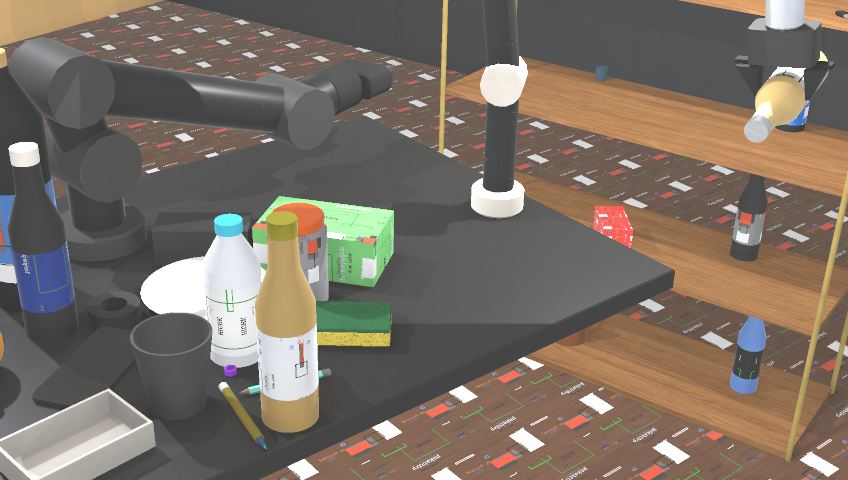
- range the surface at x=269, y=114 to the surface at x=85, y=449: 2 feet
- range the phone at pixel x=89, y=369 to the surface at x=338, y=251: 1 foot
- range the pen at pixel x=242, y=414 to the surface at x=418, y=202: 2 feet
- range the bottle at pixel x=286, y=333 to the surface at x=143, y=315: 1 foot
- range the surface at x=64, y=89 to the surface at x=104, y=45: 12 feet
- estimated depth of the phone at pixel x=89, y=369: 4 feet
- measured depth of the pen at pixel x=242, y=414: 4 feet
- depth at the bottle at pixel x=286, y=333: 4 feet
